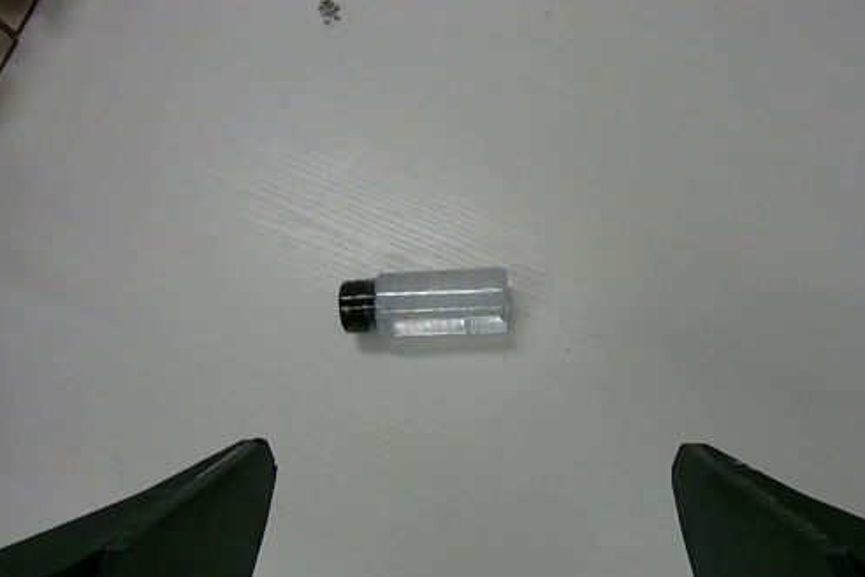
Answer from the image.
need to line the fingers up with the black cap at x=357, y=306, which way, left or right? left
From the camera, how far is the black cap at x=357, y=306 (cm)? approx. 36.7 centimetres
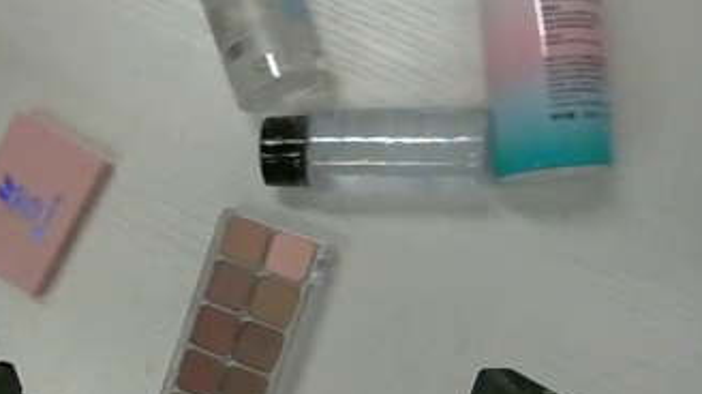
From the camera, how far is the eyeshadow palette at x=236, y=358 (cm)? approx. 37.2 centimetres
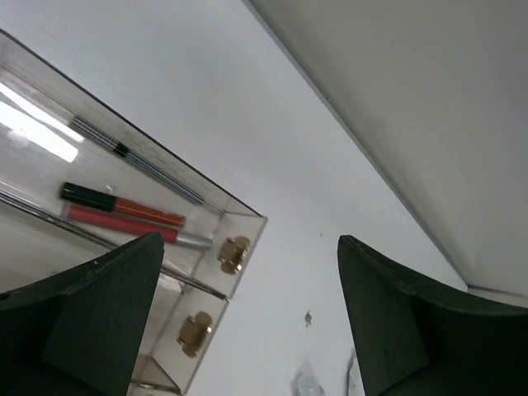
From the camera, how far is the dark pencil at x=136, y=161 (cm)? approx. 26.8 centimetres
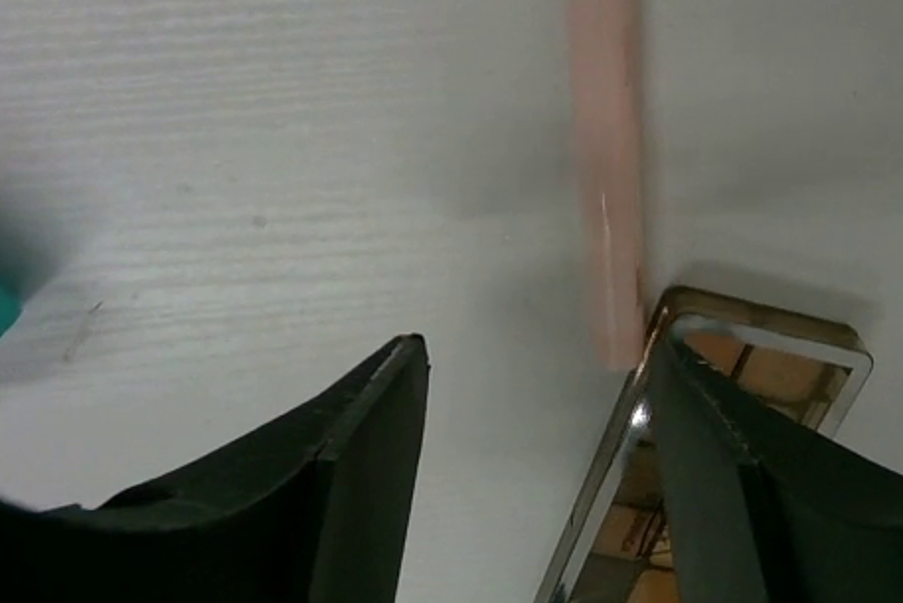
From the camera, how far is the brown palette at x=621, y=558 (cm)? approx. 21.3 centimetres
